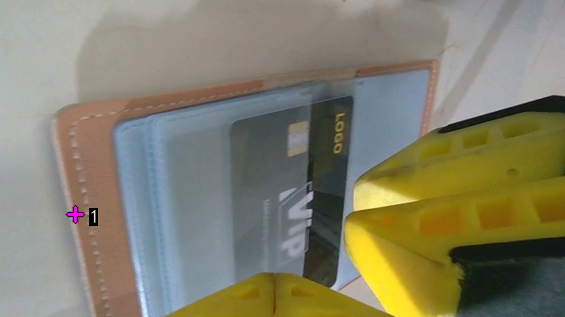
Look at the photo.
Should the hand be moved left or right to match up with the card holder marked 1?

left

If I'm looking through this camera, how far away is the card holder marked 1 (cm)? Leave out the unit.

8.8

